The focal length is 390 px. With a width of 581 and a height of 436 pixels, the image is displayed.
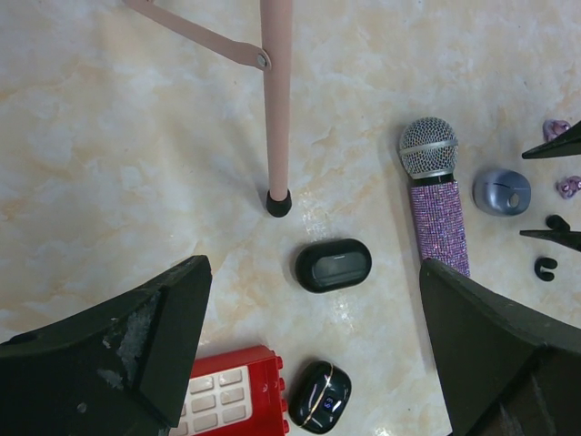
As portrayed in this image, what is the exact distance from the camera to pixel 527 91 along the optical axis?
16.88 inches

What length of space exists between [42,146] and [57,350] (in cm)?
24.8

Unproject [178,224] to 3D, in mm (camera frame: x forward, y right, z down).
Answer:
(295, -82, 5)

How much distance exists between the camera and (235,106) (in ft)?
1.026

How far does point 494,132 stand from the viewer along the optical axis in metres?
0.408

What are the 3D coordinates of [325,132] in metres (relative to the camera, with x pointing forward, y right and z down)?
(0.339, 0.031, -0.074)

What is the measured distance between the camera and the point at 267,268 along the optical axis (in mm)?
317

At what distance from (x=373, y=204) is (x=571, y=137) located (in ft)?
0.601

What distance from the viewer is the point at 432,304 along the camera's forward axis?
0.129 metres

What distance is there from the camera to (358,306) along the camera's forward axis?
34.4 centimetres

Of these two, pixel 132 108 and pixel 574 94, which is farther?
pixel 574 94

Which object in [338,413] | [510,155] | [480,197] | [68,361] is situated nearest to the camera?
[68,361]

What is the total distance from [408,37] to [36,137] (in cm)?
32.5

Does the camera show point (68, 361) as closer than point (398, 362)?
Yes

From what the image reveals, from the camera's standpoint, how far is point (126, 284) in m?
0.281

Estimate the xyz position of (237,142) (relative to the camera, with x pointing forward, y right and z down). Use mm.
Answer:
(312, -41, -59)

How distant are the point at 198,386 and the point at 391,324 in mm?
174

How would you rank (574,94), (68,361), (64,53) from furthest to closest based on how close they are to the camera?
(574,94) → (64,53) → (68,361)

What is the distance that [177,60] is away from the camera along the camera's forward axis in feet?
0.981

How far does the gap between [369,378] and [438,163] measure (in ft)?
0.646

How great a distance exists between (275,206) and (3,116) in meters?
0.187

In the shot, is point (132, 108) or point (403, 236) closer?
point (132, 108)

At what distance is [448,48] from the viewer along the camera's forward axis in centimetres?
39.0
